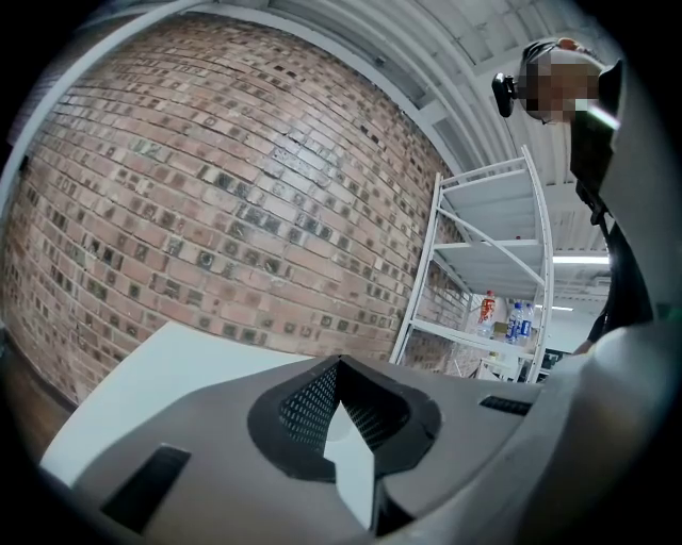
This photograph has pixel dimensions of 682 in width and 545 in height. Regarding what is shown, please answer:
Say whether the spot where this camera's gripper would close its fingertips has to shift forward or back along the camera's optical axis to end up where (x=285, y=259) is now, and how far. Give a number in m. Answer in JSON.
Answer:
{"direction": "forward", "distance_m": 0.406}

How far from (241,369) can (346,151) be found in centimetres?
89.8

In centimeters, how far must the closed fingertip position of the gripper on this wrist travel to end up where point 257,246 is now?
46.9

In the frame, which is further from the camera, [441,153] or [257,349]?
[441,153]

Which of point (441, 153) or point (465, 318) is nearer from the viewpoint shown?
point (441, 153)

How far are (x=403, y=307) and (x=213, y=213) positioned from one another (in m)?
0.91

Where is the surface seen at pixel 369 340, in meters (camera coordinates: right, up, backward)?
(0.131, -0.329, -0.706)

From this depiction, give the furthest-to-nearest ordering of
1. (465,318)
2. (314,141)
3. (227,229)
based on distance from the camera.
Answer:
1. (465,318)
2. (314,141)
3. (227,229)

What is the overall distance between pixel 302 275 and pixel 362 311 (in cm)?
31.0

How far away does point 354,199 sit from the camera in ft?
2.07

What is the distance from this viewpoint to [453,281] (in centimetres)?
117.7

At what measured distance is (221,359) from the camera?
0.39 meters

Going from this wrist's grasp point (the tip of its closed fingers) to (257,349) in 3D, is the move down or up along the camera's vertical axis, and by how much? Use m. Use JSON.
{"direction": "down", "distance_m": 0.210}

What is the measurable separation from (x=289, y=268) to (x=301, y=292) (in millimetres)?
91

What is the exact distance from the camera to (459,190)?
2.721ft

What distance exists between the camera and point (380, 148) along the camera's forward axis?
0.69m

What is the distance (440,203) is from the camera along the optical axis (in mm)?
926

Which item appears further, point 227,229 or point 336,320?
point 336,320

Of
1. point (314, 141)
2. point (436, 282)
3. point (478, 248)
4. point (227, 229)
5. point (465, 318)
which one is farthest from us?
point (465, 318)

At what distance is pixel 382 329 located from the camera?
74.6 cm

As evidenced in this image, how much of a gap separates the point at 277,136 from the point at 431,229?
2.945 ft

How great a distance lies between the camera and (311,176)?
53.5 centimetres

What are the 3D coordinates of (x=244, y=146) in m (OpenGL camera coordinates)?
(-0.320, 0.411, -0.408)

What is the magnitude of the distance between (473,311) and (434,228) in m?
1.24

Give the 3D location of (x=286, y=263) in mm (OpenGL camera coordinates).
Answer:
(-183, 20, -519)

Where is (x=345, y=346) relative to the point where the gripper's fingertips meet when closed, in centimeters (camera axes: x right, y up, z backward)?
(1.2, -27.3, -53.0)

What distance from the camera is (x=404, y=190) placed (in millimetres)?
786
